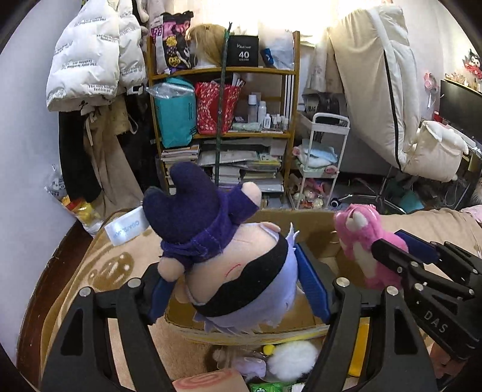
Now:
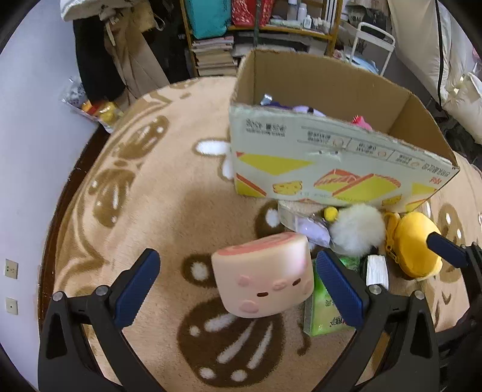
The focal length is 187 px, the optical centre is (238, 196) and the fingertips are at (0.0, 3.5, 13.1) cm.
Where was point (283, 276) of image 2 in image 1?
out of view
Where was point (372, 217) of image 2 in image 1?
[304, 350]
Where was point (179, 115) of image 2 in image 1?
[142, 255]
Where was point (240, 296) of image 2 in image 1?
out of view
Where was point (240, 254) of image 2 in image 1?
[189, 388]
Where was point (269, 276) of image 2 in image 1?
out of view
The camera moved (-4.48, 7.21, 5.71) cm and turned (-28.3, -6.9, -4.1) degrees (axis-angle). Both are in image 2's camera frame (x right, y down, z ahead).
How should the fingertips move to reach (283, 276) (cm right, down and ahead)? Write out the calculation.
In image 1: out of view, so can't triangulate
Depth ≈ 11.5 cm
Right of the camera ≈ 3.1 cm
Down from the camera ≈ 5.4 cm
Offset = (right, down, depth) - fingertips = (3.1, 5.4, 11.5) - (0.0, 3.5, 13.1) = (3.1, 1.9, -1.6) cm
If I closed now, would that point be between the fingertips? maybe
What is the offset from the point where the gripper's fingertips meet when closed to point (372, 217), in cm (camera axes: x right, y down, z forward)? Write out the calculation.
In image 1: (304, 350)
Lens distortion: too large to triangulate
Depth ≈ 14.4 cm
Right of the camera ≈ 12.9 cm
Down from the camera ≈ 2.0 cm
Offset = (right, down, depth) - fingertips = (12.9, 2.0, 14.4) - (0.0, 3.5, 13.1) = (12.9, -1.5, 1.3) cm
If I closed now, would that point be between the fingertips? no
